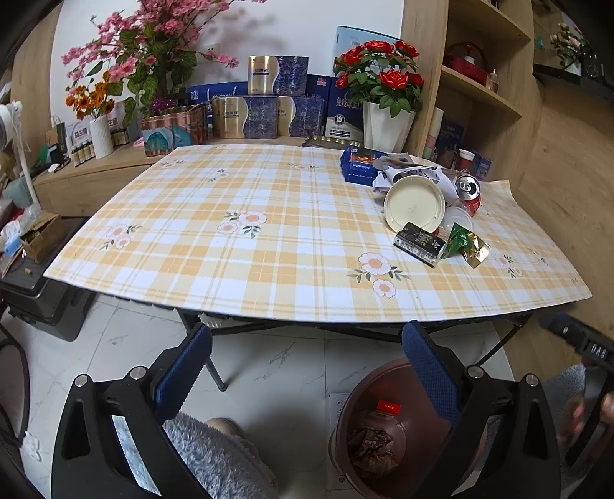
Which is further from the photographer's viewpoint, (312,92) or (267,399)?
(312,92)

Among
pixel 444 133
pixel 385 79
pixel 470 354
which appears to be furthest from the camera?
pixel 444 133

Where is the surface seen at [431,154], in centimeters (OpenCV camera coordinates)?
(43.4, -34.7, 68.0)

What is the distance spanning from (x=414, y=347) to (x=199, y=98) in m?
1.06

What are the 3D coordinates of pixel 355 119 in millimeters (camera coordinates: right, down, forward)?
(201, -541, 814)

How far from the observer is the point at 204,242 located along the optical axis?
26.9cm

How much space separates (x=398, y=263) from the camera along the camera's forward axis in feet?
0.90

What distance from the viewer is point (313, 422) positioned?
0.52 m

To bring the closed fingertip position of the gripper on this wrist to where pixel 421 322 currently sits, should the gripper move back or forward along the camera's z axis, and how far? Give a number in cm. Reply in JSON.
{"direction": "forward", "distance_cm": 8.1}

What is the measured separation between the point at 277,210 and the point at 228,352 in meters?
0.52

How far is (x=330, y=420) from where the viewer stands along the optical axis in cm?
52.3

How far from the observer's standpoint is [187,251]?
0.26 m

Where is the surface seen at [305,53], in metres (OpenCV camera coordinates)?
(-0.001, -0.828, 0.709)

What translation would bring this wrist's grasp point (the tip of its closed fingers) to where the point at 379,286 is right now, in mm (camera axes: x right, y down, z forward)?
(80, -2, 113)

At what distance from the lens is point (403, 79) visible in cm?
45.5

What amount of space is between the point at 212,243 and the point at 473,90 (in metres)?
0.95

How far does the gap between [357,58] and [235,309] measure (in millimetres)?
697

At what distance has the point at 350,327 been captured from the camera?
0.21 meters

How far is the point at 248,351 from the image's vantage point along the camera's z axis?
0.67 m

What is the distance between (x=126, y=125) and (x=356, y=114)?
39.49 inches

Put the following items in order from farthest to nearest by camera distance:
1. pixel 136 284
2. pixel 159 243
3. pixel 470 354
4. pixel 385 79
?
pixel 470 354, pixel 385 79, pixel 159 243, pixel 136 284

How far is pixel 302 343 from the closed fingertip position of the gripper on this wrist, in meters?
0.62

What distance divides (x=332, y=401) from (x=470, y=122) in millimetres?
1281

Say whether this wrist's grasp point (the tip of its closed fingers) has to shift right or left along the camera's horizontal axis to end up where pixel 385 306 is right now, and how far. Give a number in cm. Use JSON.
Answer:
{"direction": "right", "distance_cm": 7.9}

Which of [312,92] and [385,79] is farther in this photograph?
[312,92]

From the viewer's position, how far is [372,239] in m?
0.31

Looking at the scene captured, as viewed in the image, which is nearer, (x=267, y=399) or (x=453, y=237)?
(x=453, y=237)
